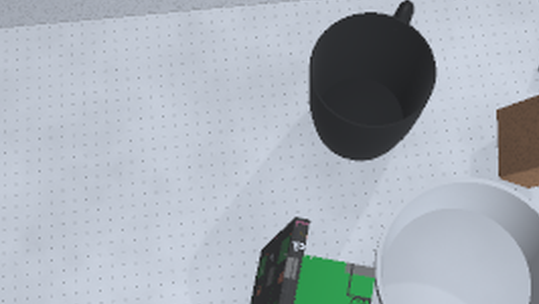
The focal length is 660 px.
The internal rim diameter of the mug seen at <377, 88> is 3 inches.
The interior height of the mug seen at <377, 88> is 3 inches.
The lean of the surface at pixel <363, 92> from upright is 90°.
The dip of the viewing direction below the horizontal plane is 70°.
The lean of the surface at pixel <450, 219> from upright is 88°.
